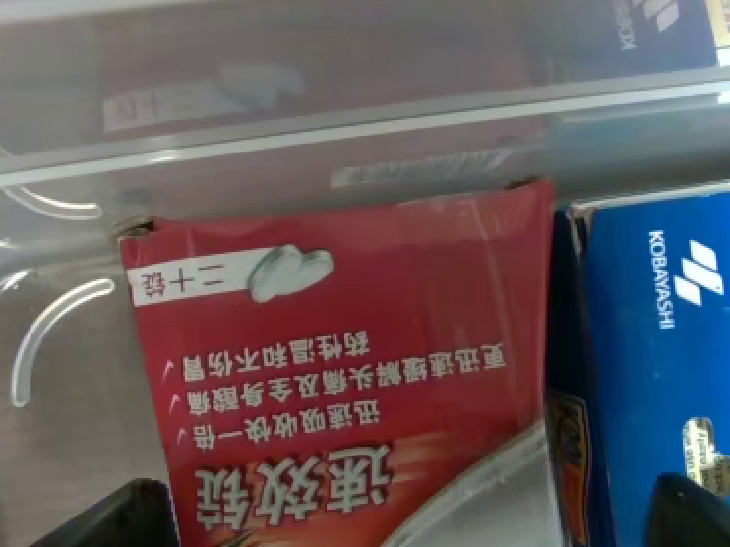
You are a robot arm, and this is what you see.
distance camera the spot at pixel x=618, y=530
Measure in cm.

around 11 cm

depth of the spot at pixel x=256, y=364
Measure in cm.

around 9 cm

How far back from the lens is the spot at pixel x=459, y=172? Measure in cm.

around 13 cm

